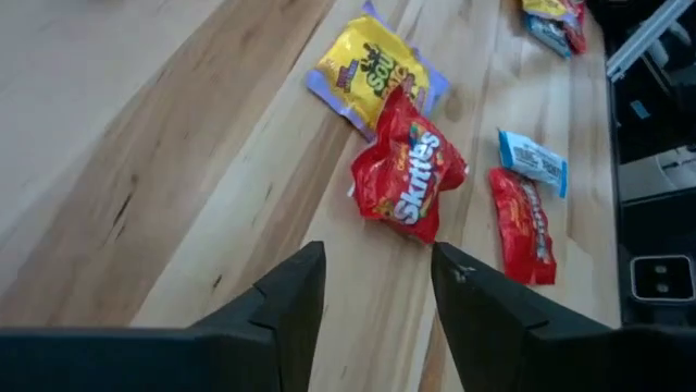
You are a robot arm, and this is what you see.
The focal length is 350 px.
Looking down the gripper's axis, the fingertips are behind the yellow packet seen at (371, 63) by 115 mm.
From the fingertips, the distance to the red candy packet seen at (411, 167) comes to 85 mm.
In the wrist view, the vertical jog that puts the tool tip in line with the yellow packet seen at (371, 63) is 59 mm up.
